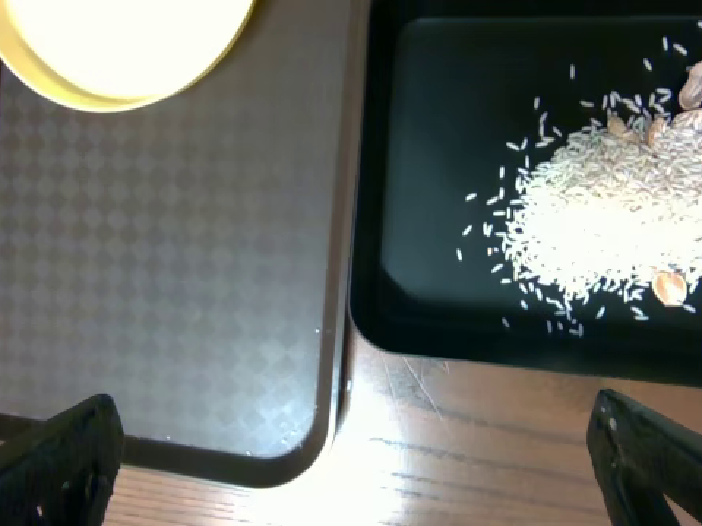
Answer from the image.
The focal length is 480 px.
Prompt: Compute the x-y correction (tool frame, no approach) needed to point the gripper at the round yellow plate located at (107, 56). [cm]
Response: left 14.6, up 6.6

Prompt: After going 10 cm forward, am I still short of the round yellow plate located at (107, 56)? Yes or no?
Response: yes

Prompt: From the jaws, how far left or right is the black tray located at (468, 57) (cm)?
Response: right 6.5

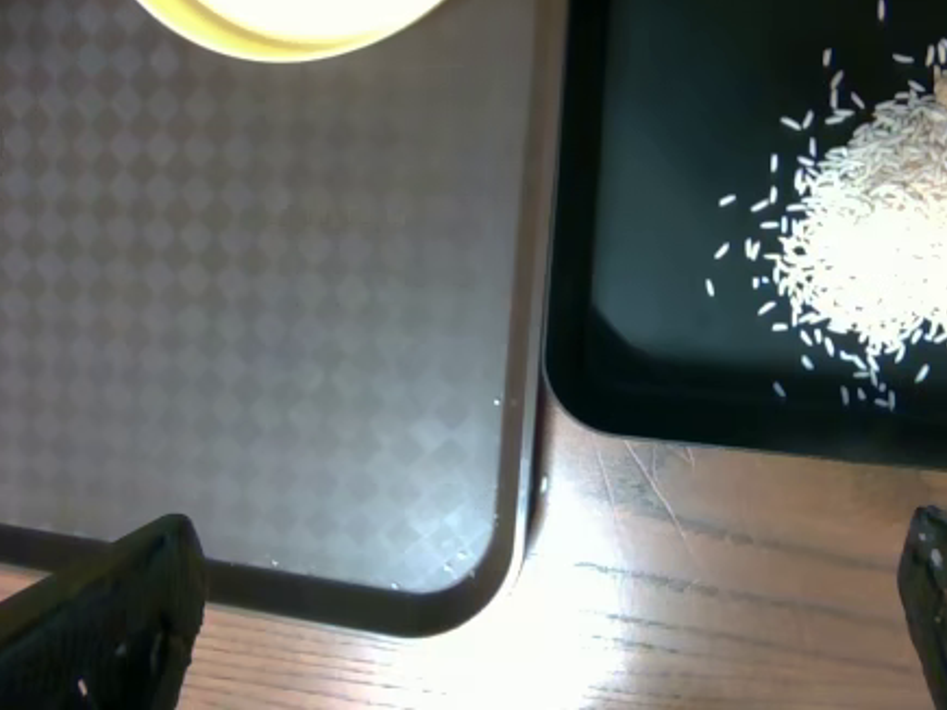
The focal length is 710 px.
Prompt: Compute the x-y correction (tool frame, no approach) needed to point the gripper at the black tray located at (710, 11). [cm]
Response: right 6.0, up 6.5

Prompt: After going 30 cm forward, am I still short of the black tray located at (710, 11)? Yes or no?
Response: no

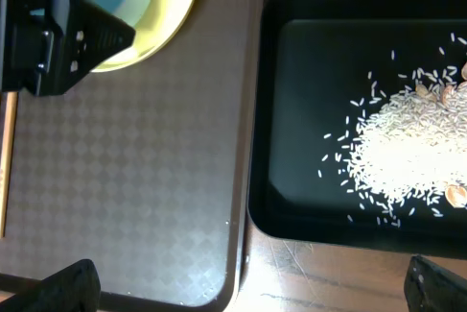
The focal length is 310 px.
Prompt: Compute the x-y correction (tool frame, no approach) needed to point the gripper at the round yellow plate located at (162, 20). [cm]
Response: left 7.5, up 7.9

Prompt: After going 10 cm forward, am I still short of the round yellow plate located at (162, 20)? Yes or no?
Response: yes

